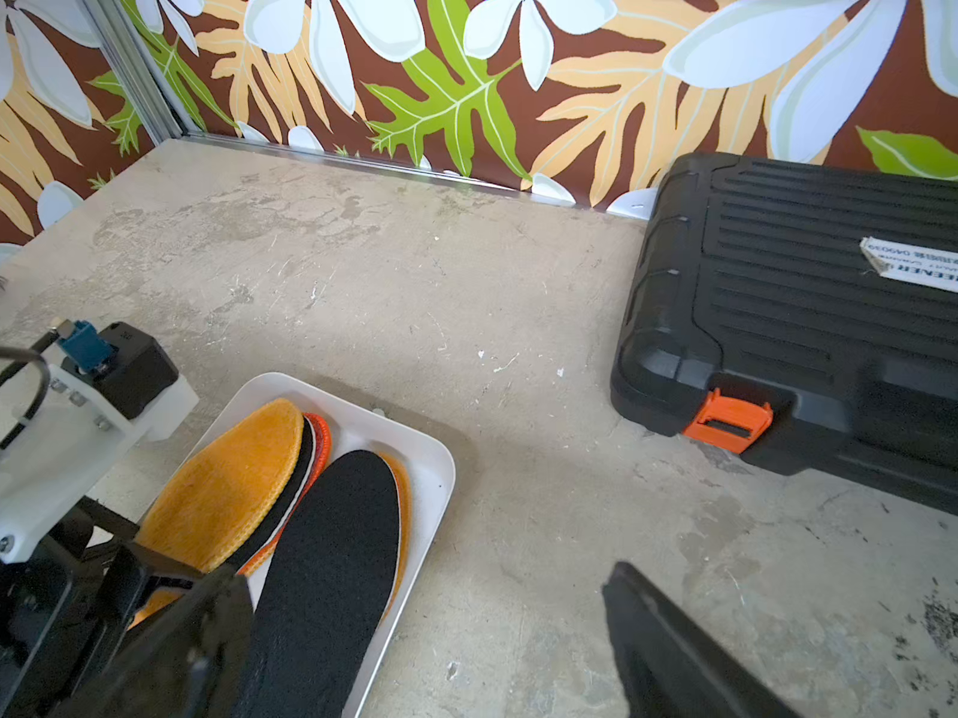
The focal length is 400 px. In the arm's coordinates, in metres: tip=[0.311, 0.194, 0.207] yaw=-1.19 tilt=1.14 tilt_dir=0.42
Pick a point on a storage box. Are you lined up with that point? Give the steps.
Storage box: at (427, 473)
Going straight down, the gripper lands at: (449, 659)
Error right in the picture ≈ -0.013 m
Error up in the picture ≈ 0.111 m
Picture right, in the arm's axes = (cos(yaw), sin(yaw)) = (cos(-1.19), sin(-1.19)) = (0.372, -0.928)
Picture up, in the arm's axes = (-sin(yaw), cos(yaw)) = (0.928, 0.372)
Move = error right × picture right + error up × picture up = -0.013 × (0.372, -0.928) + 0.111 × (0.928, 0.372) = (0.098, 0.053) m
Target = tip + move = (0.311, 0.194) + (0.098, 0.053) = (0.409, 0.247) m
Length of the move = √(0.098² + 0.053²) = 0.111 m
Lined up (within 0.02 m)? 0.111 ≥ 0.02, so no
